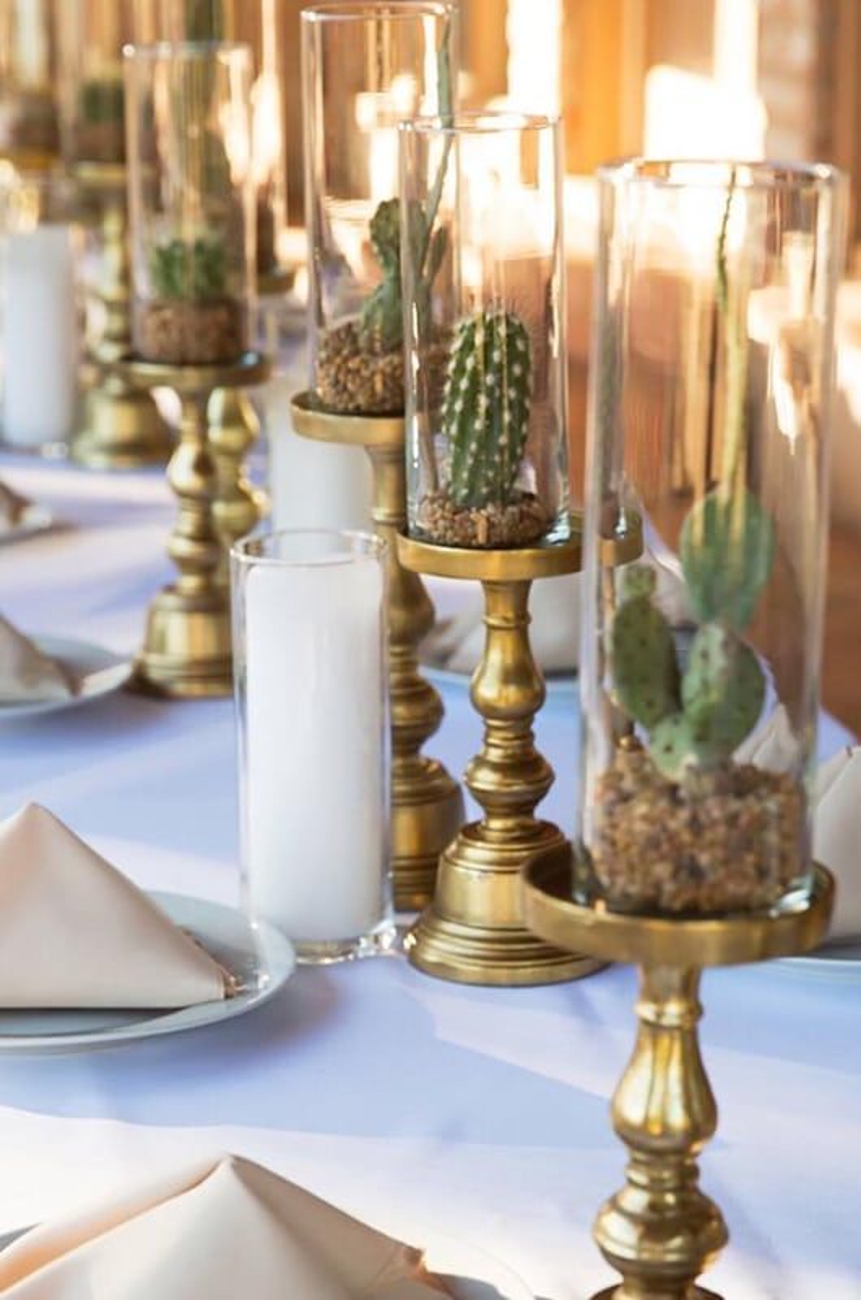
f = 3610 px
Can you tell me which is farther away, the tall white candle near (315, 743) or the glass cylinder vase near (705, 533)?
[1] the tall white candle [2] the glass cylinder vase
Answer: [1] the tall white candle
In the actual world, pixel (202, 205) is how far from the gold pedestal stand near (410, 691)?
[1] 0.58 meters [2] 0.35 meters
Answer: [1] 0.58 meters
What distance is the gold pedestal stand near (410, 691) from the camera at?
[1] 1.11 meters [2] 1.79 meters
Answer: [2] 1.79 meters
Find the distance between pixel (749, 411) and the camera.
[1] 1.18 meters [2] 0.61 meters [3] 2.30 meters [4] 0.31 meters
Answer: [1] 1.18 meters
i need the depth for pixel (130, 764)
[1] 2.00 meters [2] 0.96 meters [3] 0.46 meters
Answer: [1] 2.00 meters
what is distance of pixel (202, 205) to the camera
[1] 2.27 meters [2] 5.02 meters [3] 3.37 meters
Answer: [1] 2.27 meters
